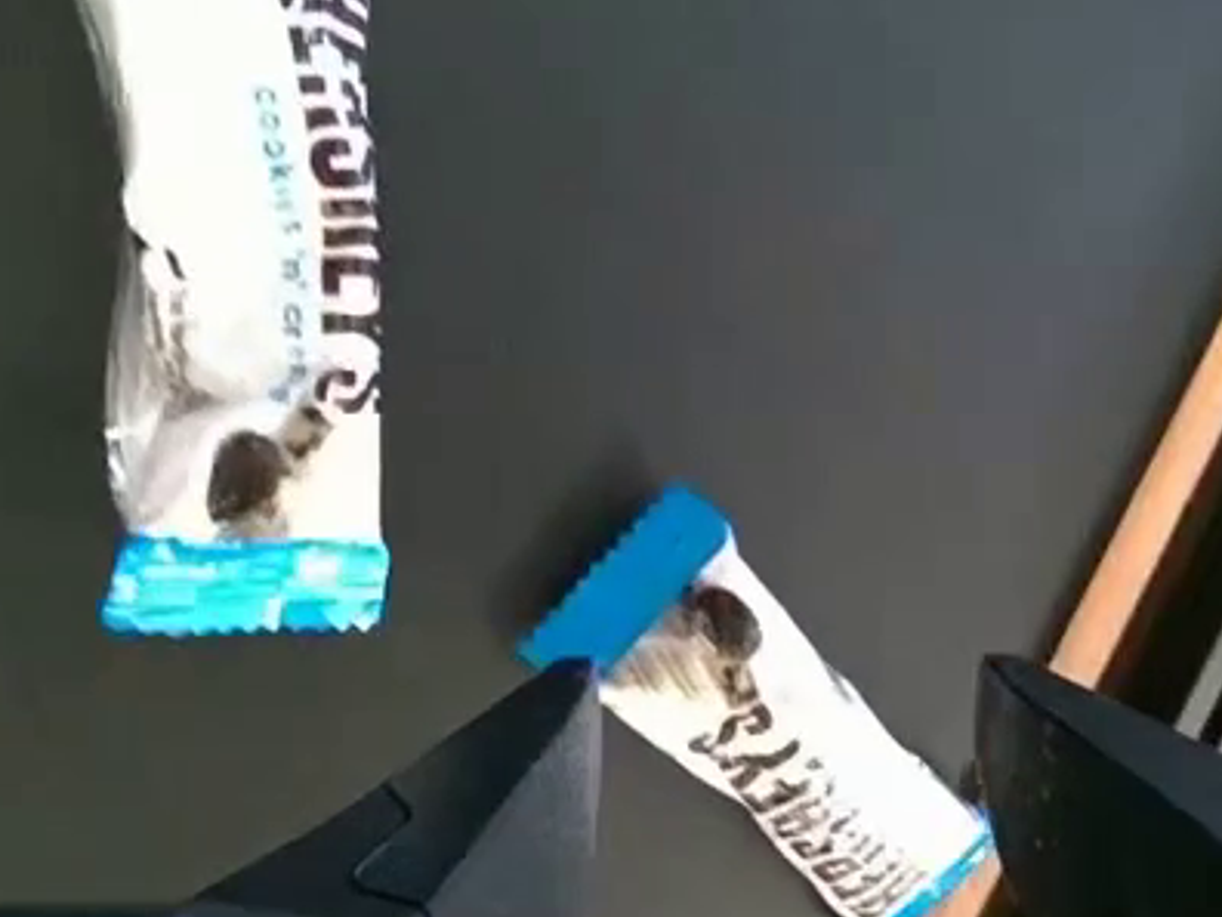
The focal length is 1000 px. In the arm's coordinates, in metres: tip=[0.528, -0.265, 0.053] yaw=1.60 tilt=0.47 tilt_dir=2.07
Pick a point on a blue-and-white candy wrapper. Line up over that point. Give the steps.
Blue-and-white candy wrapper: at (726, 690)
Where the gripper would land: (681, 622)
Offset right in the picture ≈ 0.006 m
Offset up in the picture ≈ -0.010 m
Picture right, in the arm's axes = (cos(yaw), sin(yaw)) = (cos(1.60), sin(1.60)) = (-0.029, 1.000)
Picture up, in the arm's axes = (-sin(yaw), cos(yaw)) = (-1.000, -0.029)
Move = offset right × picture right + offset up × picture up = 0.006 × (-0.029, 1.000) + (-0.010) × (-1.000, -0.029) = (0.010, 0.006) m
New position = tip + move = (0.528, -0.265) + (0.010, 0.006) = (0.538, -0.259) m
Length of the move = √(0.010² + 0.006²) = 0.012 m
Lined up already (within 0.02 m)? 0.012 < 0.02, so yes
